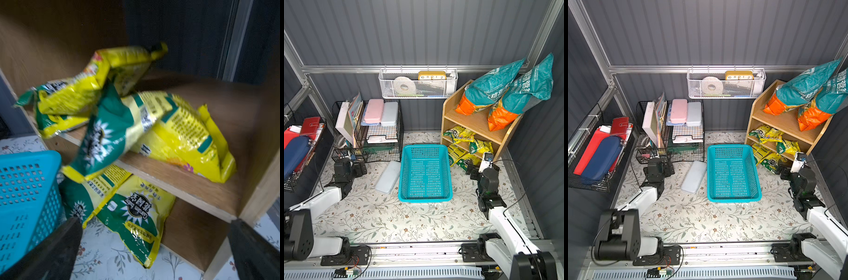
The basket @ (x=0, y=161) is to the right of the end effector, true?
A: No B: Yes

A

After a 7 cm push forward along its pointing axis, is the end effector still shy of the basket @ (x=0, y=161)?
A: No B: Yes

B

